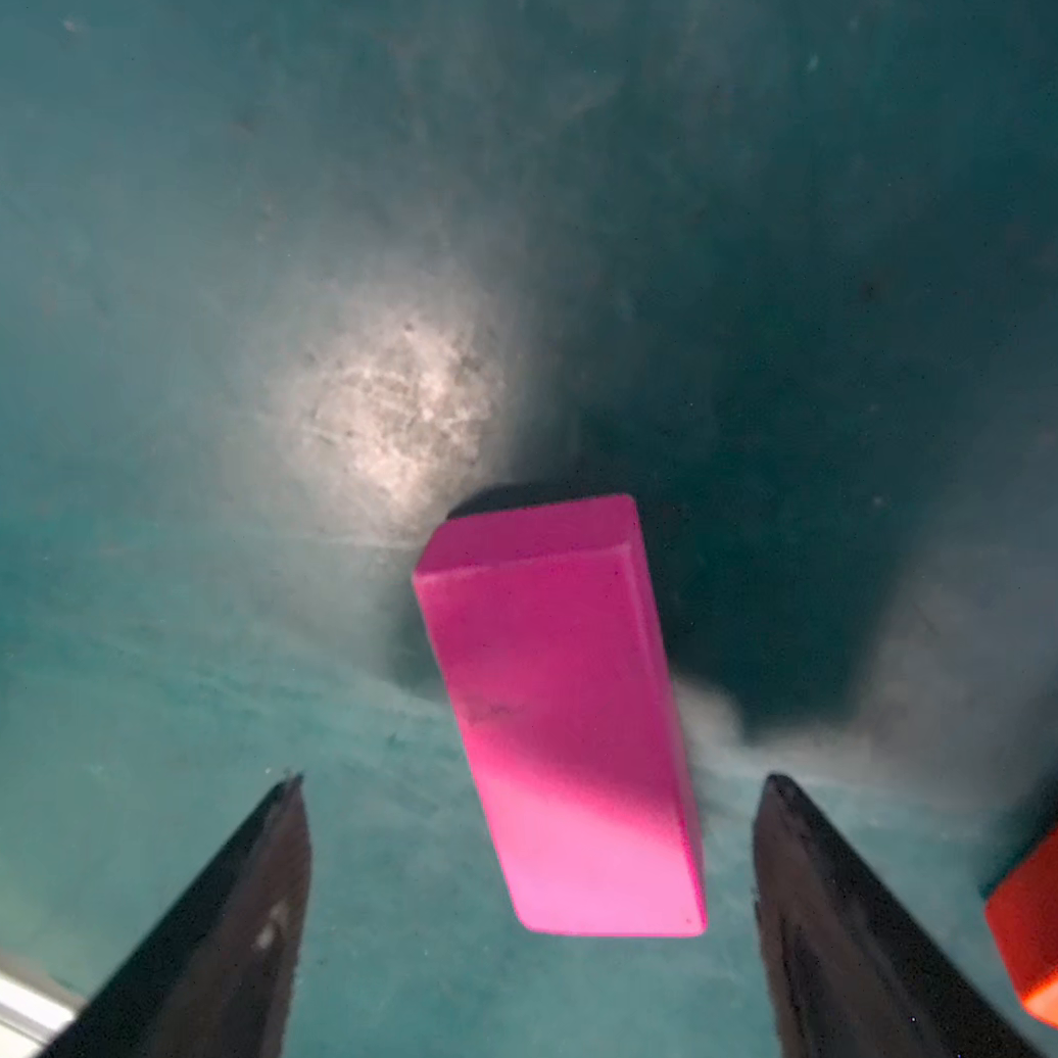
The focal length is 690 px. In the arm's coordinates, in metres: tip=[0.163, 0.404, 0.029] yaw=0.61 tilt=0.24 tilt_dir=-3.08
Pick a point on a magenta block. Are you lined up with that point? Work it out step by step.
Magenta block: at (558, 713)
Spot straight below the gripper: (523, 822)
Error right in the image ~ 0.005 m
Error up in the image ~ 0.019 m
Image right, in the arm's axes = (cos(yaw), sin(yaw)) = (cos(0.61), sin(0.61)) = (0.820, 0.573)
Image up, in the arm's axes = (-sin(yaw), cos(yaw)) = (-0.573, 0.820)
Move = error right * image right + error up * image up = 0.005 * (0.820, 0.573) + 0.019 * (-0.573, 0.820) = (-0.007, 0.018) m
New position = tip + move = (0.163, 0.404) + (-0.007, 0.018) = (0.156, 0.422) m
Length of the move = sqrt((-0.007)**2 + 0.018**2) = 0.019 m
Lined up (within 0.02 m)? 0.019 < 0.02, so yes
